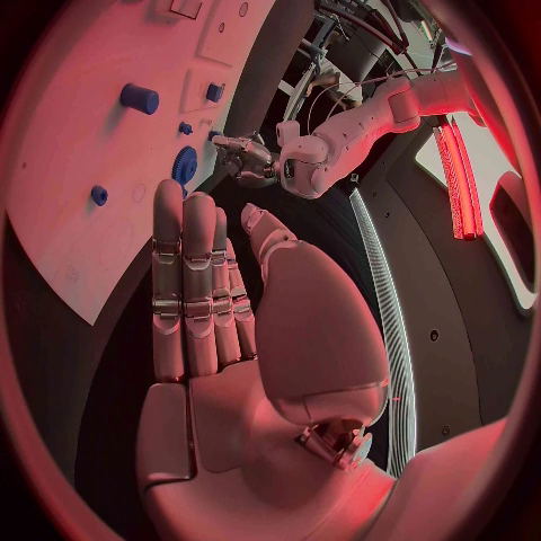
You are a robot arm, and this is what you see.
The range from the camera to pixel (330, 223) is 70.3 inches.
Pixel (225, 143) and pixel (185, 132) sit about 4.6 inches from each other.
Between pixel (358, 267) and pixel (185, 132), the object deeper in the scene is pixel (358, 267).
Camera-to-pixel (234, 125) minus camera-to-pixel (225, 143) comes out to 3.7 inches.
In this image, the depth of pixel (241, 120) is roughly 14.7 inches.
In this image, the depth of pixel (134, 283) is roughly 9.3 inches.
